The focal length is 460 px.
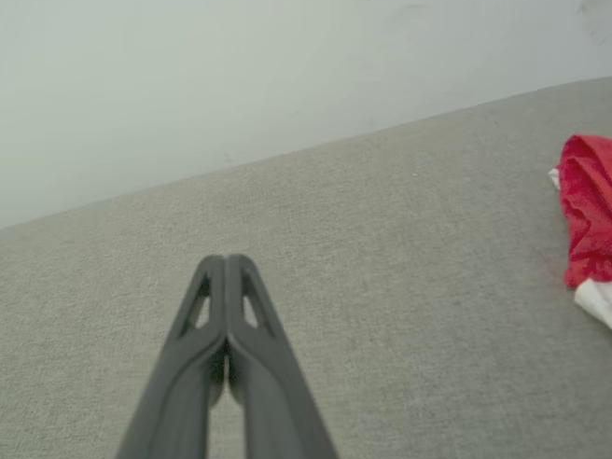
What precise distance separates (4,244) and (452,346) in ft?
1.560

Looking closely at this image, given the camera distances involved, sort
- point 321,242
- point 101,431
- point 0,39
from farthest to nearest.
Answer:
point 0,39
point 321,242
point 101,431

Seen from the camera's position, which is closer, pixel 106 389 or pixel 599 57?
pixel 106 389

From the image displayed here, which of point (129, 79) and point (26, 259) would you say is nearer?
point (26, 259)

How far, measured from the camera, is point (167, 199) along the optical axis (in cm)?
45.7

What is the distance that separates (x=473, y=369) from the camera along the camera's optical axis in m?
0.237

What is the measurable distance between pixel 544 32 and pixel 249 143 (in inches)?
15.12

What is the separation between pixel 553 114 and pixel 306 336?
0.304 meters

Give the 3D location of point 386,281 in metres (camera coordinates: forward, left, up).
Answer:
(0.295, -0.049, -0.032)

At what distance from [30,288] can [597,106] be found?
0.511 m

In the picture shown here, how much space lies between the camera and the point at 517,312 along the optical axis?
261 mm

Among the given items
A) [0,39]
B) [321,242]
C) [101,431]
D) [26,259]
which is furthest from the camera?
[0,39]

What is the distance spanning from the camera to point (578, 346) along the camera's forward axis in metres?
0.240

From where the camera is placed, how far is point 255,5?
1.838 feet

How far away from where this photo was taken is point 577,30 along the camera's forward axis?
602 millimetres

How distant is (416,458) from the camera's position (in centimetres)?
20.9

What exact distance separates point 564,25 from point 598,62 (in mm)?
69

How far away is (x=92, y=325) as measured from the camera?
1.024 feet

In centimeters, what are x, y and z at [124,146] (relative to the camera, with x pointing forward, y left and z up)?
(64.7, 26.8, 12.6)

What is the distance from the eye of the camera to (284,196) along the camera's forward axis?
0.409 m

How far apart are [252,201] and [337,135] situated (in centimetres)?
28.4

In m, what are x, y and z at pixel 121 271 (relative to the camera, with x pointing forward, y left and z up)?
(0.362, 0.154, -0.035)

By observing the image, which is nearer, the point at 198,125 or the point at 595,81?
the point at 595,81
